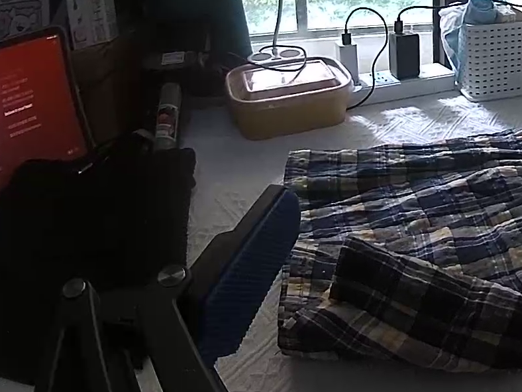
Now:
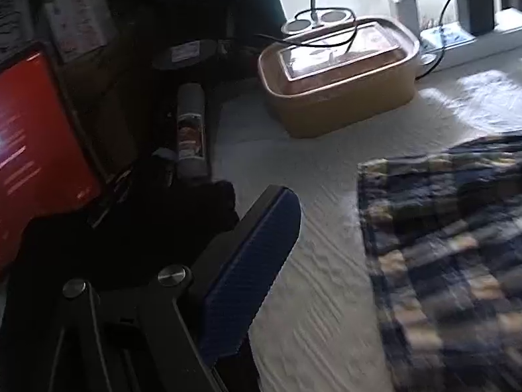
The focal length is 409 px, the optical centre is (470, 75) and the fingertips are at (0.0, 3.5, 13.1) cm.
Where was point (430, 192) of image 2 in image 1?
[338, 173]
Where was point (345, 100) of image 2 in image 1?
[288, 111]
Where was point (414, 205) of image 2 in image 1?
[324, 180]
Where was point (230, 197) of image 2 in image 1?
[192, 162]
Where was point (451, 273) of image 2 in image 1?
[342, 225]
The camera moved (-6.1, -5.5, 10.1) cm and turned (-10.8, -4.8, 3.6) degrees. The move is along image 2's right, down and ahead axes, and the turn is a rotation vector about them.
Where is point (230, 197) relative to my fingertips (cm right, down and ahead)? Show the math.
Match in image 1: (192, 162)
Lens distortion: large, but it mostly cancels out here
With the camera's turn undone = (192, 162) rotated by (10.8, 4.8, -3.6) degrees = (249, 96)
Disparity in y = 96 - 197 = -101 px
Pixels from centre = 96 - 75 = 21 px
Depth = (focal length × move down - pixels from centre × move ahead) / disparity = (409 × (-5.5) - 21 × 10.1) / (-101) = (-2249.5 - 212.1) / (-101) = -2461.6 / (-101) = 24.4 cm
Right of the camera ≈ -17.1 cm
Down from the camera ≈ 8.6 cm
From the fingertips = (right, down, depth) - fingertips = (-17.1, 8.6, 24.4) - (0.0, 3.5, 13.1) = (-17.1, 5.1, 11.3) cm
Would the fingertips close on that exact spot? no
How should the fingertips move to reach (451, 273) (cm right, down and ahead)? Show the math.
Match in image 1: (342, 225)
Lens distortion: large, but it mostly cancels out here
With the camera's turn undone = (342, 225) rotated by (10.8, 4.8, -3.6) degrees = (391, 146)
Disparity in y = 146 - 273 = -127 px
Pixels from centre = 146 - 75 = 71 px
Depth = (focal length × move down - pixels from centre × move ahead) / disparity = (409 × (-5.5) - 71 × 10.1) / (-127) = (-2249.5 - 717.1) / (-127) = -2966.6 / (-127) = 23.4 cm
Right of the camera ≈ -1.2 cm
Down from the camera ≈ 12.4 cm
From the fingertips = (right, down, depth) - fingertips = (-1.2, 12.4, 23.4) - (0.0, 3.5, 13.1) = (-1.2, 8.9, 10.3) cm
Would the fingertips close on that exact spot? no
